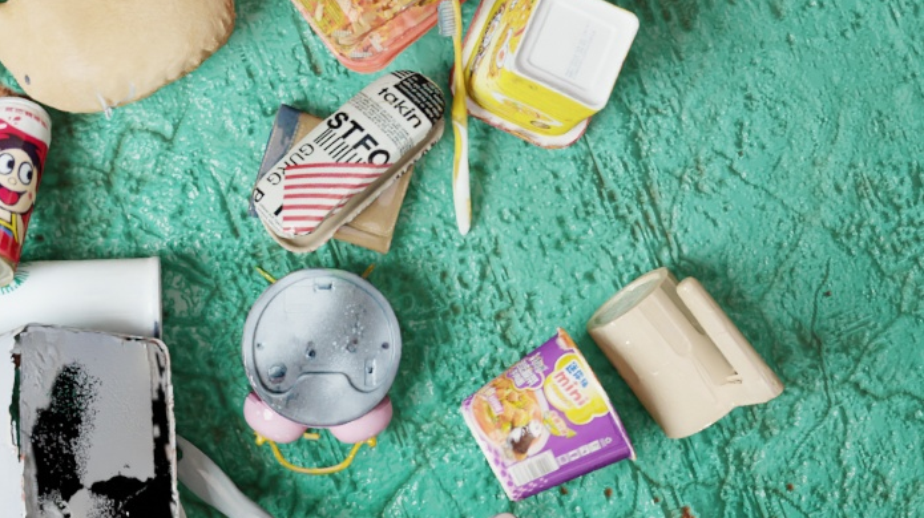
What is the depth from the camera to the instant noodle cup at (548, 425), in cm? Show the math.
Edge pixels: (559, 328), (632, 458)
True size parallel to the image plane ~ 11.2 cm
Apparent size = sqrt((632 - 559)**2 + (458 - 328)**2) = 149 px
Focal length ~ 1220 px
Distance = focal length * true size / apparent size = 1220 * 11.2 / 149 = 91.7 cm
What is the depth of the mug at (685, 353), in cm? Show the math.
Edge pixels: (628, 284), (727, 413)
True size parallel to the image plane ~ 12.2 cm
Apparent size = sqrt((727 - 628)**2 + (413 - 284)**2) = 163 px
Distance = focal length * true size / apparent size = 1220 * 12.2 / 163 = 91.3 cm
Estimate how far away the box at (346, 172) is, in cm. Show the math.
Edge pixels: (265, 229), (442, 91)
True size parallel to the image plane ~ 16.6 cm
Apparent size = sqrt((442 - 265)**2 + (229 - 91)**2) = 224 px
Distance = focal length * true size / apparent size = 1220 * 16.6 / 224 = 90.4 cm
